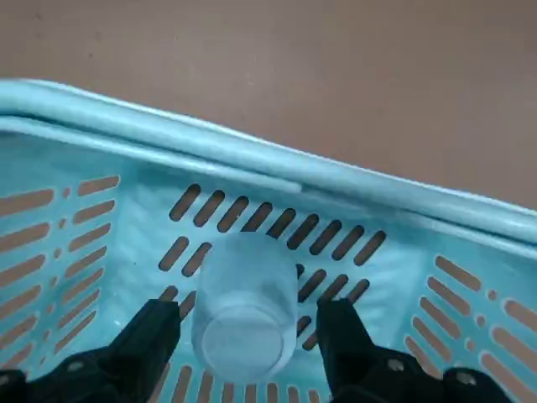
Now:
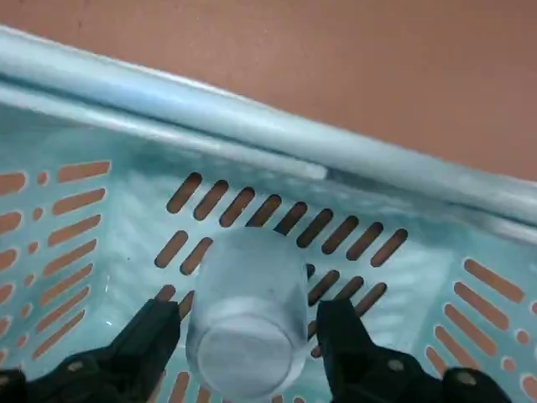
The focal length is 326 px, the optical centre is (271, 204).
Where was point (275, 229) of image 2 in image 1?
[267, 233]
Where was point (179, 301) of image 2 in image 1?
[180, 302]
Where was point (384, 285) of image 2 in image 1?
[367, 281]
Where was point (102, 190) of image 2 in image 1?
[112, 201]
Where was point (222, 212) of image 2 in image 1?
[220, 219]
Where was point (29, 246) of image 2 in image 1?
[55, 251]
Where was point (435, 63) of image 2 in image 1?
[405, 84]
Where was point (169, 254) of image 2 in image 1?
[171, 258]
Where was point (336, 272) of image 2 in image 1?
[323, 271]
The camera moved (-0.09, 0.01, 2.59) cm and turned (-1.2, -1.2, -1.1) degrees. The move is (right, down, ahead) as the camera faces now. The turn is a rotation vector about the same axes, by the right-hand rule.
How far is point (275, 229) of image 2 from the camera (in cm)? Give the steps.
Same point in image 1: (267, 233)
Lens distortion: small
Corrected for the turn = (267, 233) rotated by (1.2, 1.2, 1.1) degrees = (273, 226)
Shift in y = 226 - 229 = -3 px, too small to triangulate
Depth ≈ 22.3 cm
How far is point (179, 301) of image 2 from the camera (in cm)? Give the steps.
Same point in image 1: (180, 302)
Lens distortion: small
Corrected for the turn = (180, 302) rotated by (1.2, 1.2, 1.1) degrees = (186, 292)
Shift in y = 292 - 301 = -9 px, too small to triangulate
Depth ≈ 23.4 cm
